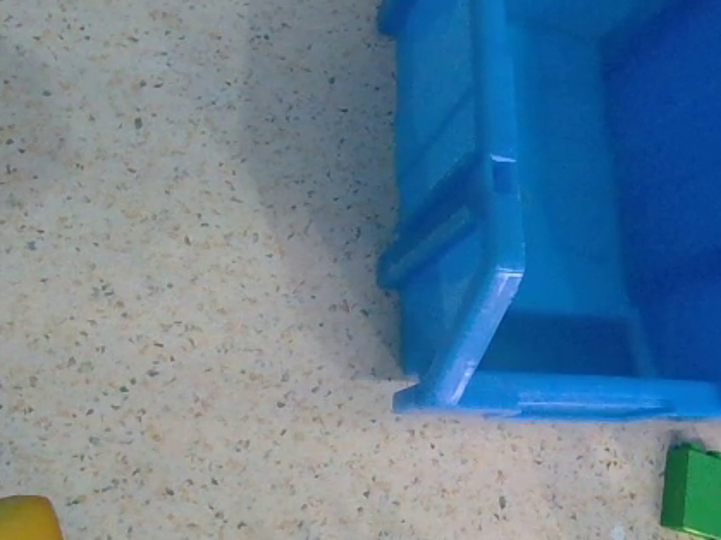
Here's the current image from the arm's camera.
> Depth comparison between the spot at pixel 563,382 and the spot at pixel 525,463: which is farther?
The spot at pixel 525,463, it's more distant.
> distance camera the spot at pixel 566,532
About 30.2cm from the camera.
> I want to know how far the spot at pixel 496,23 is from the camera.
Looks like 22.9cm.
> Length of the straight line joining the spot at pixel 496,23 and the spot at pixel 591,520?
22.6cm or so.
